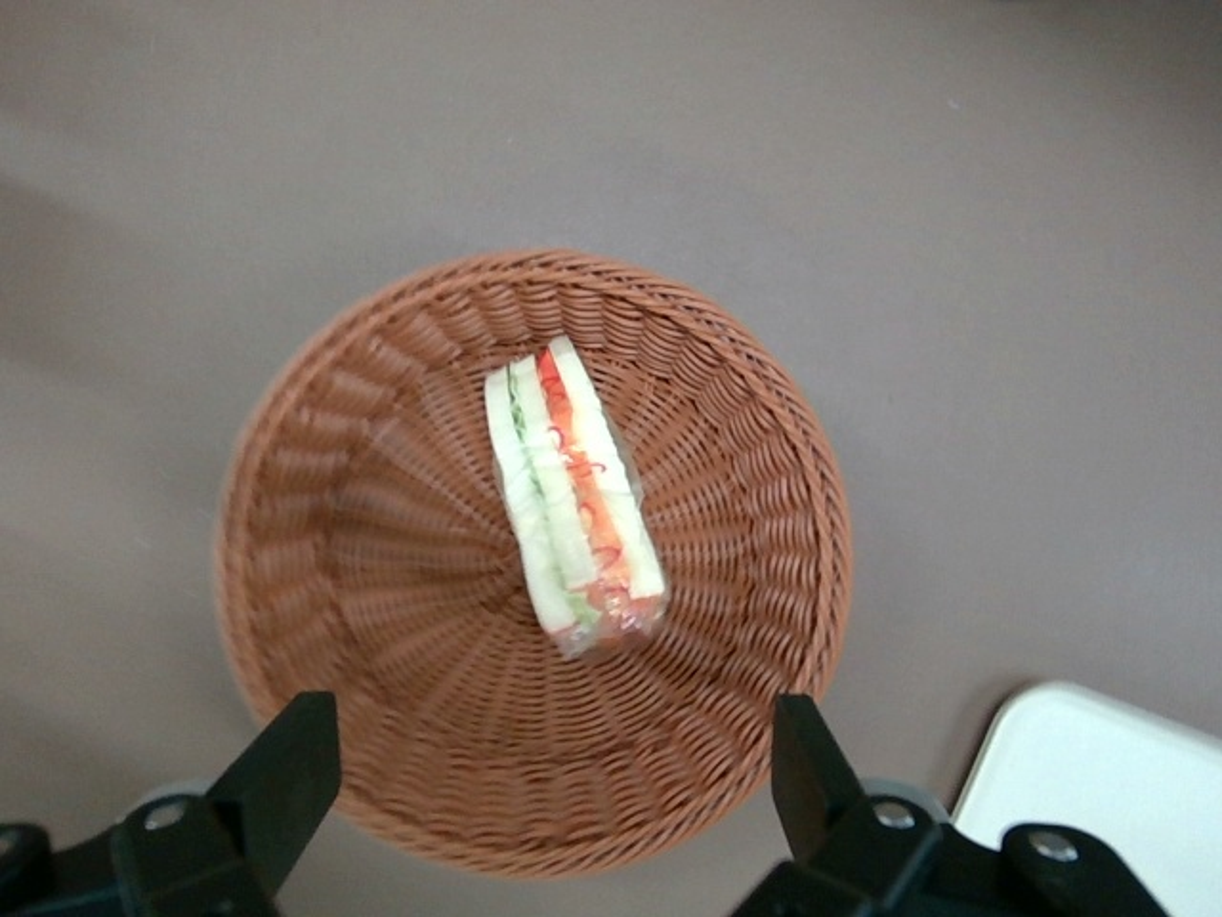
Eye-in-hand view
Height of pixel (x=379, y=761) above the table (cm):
3.8
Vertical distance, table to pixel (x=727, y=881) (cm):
0.0
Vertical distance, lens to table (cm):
39.3
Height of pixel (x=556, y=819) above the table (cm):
4.0
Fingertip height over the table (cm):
23.3
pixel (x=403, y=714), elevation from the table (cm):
1.6
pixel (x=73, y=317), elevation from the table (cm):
0.0
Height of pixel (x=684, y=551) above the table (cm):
1.7
